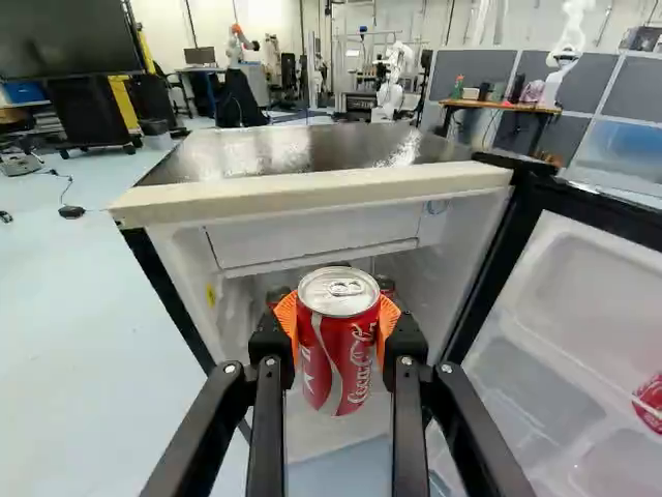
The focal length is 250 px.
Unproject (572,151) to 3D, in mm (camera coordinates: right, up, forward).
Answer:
(2557, 1184, 2658)

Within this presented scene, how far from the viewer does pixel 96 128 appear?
3176 millimetres

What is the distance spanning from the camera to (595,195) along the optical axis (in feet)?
0.830

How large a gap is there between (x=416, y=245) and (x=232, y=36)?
21.664 ft

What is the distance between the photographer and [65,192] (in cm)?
232.3

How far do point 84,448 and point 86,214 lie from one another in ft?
6.617

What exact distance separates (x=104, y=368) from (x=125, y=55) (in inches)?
141.27

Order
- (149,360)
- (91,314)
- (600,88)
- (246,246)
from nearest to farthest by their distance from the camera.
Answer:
(246,246) → (149,360) → (91,314) → (600,88)

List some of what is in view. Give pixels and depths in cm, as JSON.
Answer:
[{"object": "red drink can", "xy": [338, 343], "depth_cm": 15.2}]

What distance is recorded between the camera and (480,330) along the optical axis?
42.4 centimetres

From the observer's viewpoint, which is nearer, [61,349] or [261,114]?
[61,349]

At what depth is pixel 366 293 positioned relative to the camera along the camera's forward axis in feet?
0.521

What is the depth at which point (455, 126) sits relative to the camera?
2.997 m

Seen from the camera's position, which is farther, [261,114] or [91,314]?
[261,114]

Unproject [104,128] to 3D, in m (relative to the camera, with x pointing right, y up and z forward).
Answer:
(-3.153, 1.740, 3.210)

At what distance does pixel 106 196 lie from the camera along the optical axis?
225.3 centimetres

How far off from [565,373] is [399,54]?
2.961 metres

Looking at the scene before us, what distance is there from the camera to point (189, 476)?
0.081 metres
